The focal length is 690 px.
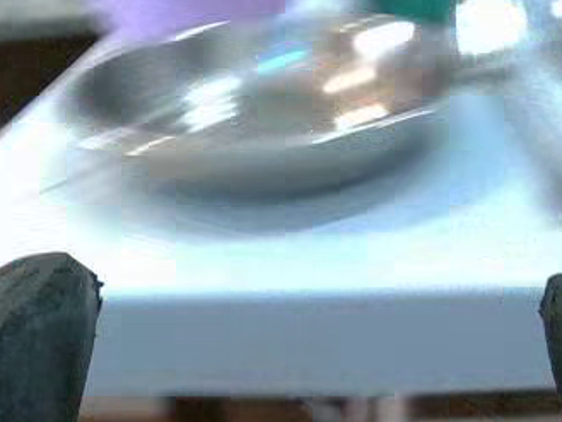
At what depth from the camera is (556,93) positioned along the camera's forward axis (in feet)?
0.980

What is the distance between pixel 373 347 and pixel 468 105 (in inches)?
5.80

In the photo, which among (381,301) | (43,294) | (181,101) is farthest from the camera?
(181,101)

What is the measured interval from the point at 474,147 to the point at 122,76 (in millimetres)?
143

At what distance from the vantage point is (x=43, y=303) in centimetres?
8.2

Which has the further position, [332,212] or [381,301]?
[332,212]

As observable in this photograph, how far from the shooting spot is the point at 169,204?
0.243 metres

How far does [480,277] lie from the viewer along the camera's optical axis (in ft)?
0.605

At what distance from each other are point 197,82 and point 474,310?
0.588 feet

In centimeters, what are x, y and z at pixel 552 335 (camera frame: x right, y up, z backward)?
(4.0, -1.8, -9.9)

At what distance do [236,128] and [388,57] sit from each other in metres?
0.072

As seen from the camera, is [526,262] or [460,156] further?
[460,156]

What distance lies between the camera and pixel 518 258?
0.191 m

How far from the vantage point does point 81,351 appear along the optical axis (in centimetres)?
9.1

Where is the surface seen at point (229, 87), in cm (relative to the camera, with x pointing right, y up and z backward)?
(-2.2, 5.4, -31.5)

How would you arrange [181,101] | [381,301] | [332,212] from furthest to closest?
1. [181,101]
2. [332,212]
3. [381,301]

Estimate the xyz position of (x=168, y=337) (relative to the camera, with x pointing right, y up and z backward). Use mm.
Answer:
(-31, -35, -190)

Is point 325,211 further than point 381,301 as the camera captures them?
Yes

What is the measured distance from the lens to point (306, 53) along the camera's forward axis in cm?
32.0

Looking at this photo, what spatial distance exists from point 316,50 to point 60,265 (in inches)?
9.57

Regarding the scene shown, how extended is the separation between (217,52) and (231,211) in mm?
113

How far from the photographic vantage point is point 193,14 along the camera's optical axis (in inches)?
14.18

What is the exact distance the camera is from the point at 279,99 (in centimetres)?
30.9
